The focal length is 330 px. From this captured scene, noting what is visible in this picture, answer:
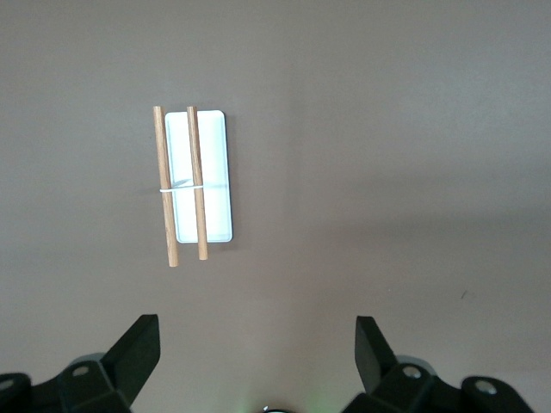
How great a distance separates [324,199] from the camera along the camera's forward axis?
0.62 m

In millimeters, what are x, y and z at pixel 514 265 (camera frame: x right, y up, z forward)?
(454, -106, 635)

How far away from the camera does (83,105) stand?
602 millimetres

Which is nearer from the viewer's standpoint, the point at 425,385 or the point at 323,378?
the point at 425,385

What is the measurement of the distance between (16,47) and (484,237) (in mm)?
918

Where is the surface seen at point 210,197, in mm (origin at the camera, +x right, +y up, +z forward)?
(-125, 24, 616)

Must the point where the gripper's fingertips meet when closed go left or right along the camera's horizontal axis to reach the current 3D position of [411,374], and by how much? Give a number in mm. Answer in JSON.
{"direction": "right", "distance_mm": 53}

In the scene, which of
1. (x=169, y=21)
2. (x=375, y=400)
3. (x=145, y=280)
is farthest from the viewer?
(x=145, y=280)

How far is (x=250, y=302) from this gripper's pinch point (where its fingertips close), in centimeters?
51.7

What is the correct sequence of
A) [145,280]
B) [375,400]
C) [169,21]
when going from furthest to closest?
[145,280]
[169,21]
[375,400]

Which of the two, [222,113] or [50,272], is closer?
[222,113]

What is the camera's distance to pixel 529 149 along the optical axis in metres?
0.59

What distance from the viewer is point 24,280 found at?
26.34 inches

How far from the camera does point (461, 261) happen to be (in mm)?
637

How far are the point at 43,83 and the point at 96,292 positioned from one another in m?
0.41

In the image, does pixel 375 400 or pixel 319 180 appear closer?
pixel 375 400

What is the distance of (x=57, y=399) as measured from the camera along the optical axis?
9.9 centimetres

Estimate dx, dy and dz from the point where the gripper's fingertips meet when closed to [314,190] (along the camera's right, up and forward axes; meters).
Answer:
(0.078, 0.099, 0.455)

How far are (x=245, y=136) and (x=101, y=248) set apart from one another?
36.0 centimetres

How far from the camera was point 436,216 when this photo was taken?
622 millimetres

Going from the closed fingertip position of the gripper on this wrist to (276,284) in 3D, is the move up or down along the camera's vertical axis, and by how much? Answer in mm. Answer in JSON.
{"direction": "down", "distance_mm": 84}

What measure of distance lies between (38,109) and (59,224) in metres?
0.22

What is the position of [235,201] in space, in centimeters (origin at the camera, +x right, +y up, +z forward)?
(-8.0, 1.6, 62.7)

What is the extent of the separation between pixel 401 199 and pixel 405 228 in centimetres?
5.7

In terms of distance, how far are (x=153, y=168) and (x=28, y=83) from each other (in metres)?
0.27

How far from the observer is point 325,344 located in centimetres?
67.8

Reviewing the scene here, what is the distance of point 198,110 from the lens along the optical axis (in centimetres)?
59.9
